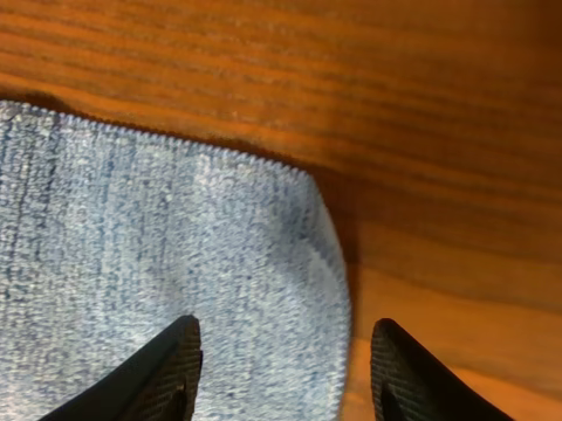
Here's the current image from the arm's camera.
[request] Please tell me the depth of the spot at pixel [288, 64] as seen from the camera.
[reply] about 12.6 centimetres
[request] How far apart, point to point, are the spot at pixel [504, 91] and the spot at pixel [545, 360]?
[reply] about 9.2 centimetres
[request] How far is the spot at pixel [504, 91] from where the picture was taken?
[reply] about 11.9 centimetres
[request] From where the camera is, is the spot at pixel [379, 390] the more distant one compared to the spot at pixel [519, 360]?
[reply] nope
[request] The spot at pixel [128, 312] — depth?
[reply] about 14.0 centimetres
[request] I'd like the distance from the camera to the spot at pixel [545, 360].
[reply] about 12.8 centimetres
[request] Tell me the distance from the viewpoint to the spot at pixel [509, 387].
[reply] about 13.0 centimetres
